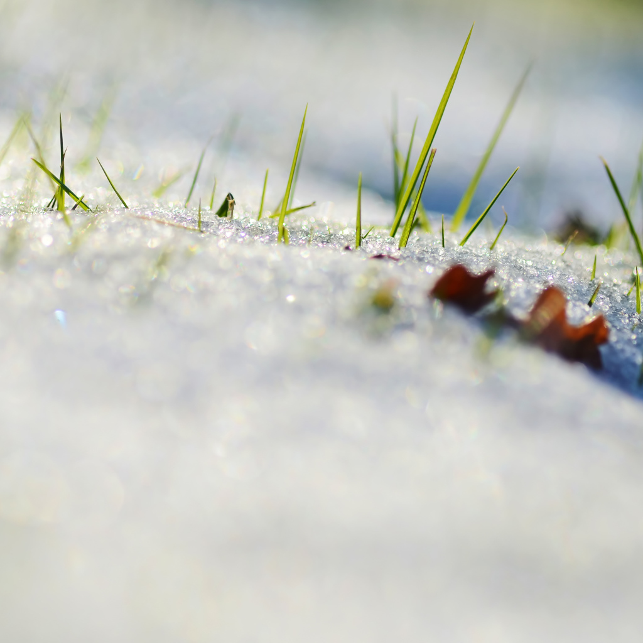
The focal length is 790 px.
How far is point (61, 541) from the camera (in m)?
0.156
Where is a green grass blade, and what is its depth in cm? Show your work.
Pixel: (429, 140)
Opposite edges: (390, 235), (471, 26)
Span in the image = √((471 - 390)² + (235 - 26)²) = 224 px
Physical span ≈ 7.3 cm
Depth = focal length · physical span / span in the image = 790 · 7.3 / 224 = 25.7 cm
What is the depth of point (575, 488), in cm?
17.5
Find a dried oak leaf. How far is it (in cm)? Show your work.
Pixel: (564, 333)
Opposite edges: (532, 308), (601, 360)
Span in the image = √((601 - 532)² + (360 - 308)²) = 86 px
Physical span ≈ 2.3 cm
Depth = focal length · physical span / span in the image = 790 · 2.3 / 86 = 21.1 cm
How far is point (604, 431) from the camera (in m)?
0.186
